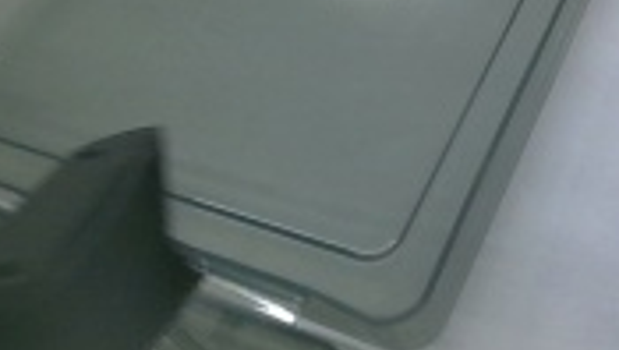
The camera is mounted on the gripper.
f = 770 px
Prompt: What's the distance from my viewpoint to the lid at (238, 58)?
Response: 21.0 cm, roughly.

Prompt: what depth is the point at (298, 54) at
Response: It's 20.2 cm away.

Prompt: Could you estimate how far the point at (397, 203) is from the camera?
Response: That's 16.4 cm.

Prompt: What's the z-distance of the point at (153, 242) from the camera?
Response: Close to 9.1 cm.

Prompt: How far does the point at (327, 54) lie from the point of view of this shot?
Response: Its depth is about 19.8 cm.

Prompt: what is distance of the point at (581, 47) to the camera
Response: Somewhere near 16.9 cm.

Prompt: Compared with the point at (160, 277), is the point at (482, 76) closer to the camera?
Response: No

